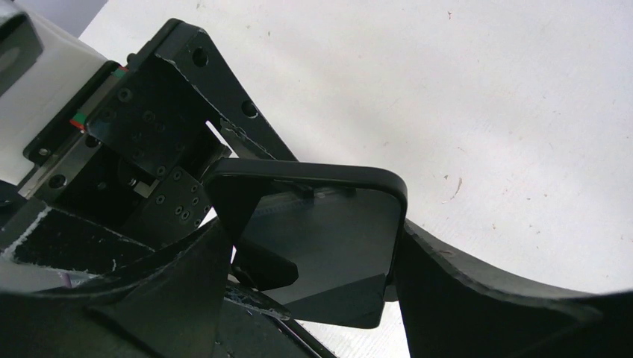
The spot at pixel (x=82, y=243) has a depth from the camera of 0.121 m.
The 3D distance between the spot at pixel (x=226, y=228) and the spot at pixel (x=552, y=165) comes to 0.360 m.
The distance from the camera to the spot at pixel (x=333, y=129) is 0.404 m.
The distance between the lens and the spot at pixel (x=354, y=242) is 0.127 m.
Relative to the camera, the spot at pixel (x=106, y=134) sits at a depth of 0.125 m.
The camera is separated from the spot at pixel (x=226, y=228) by 0.131 m.
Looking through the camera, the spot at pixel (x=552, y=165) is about 0.342 m away.
